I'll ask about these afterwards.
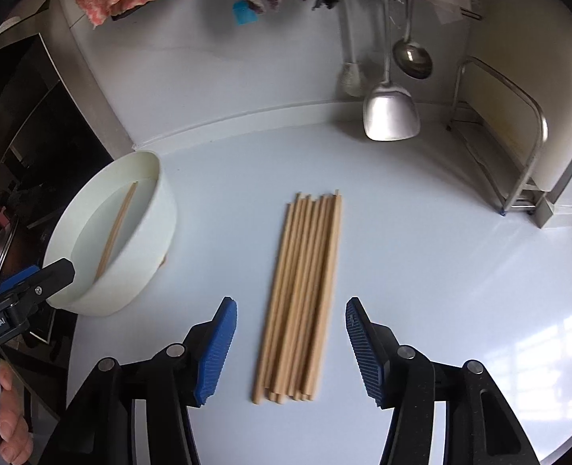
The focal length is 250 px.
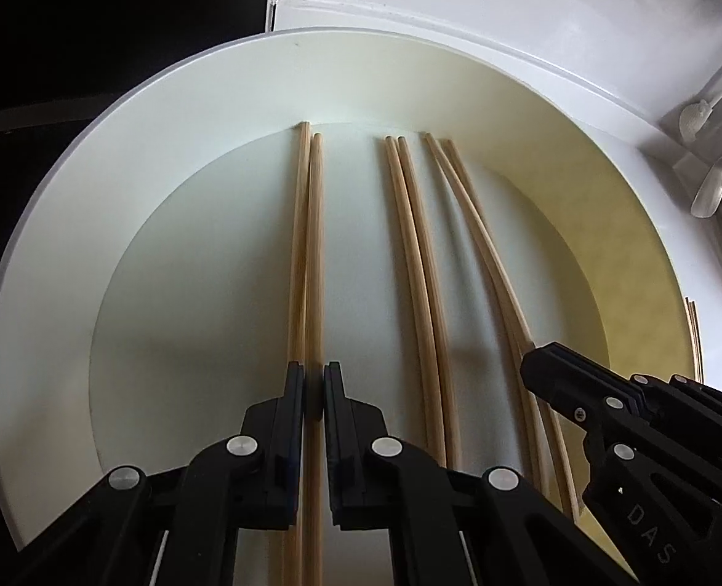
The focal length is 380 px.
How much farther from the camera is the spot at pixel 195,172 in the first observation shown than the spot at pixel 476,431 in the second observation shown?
25.5 cm
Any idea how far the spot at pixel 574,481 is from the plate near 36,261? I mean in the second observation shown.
24.4 cm
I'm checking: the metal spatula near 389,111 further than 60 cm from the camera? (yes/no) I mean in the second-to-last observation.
no
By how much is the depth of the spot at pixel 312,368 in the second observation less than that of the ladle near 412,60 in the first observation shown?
11.9 cm
